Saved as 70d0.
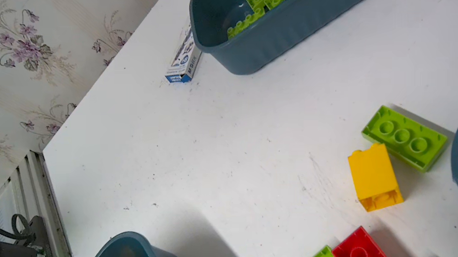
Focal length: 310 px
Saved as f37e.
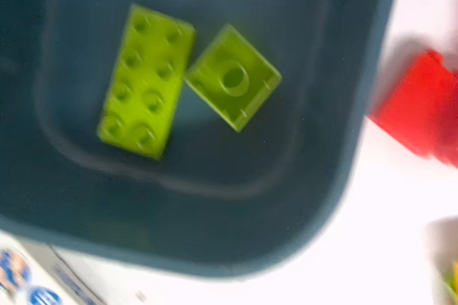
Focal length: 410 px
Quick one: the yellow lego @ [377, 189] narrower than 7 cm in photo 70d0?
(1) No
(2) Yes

2

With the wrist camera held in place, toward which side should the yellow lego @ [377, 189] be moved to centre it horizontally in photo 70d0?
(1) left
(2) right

1

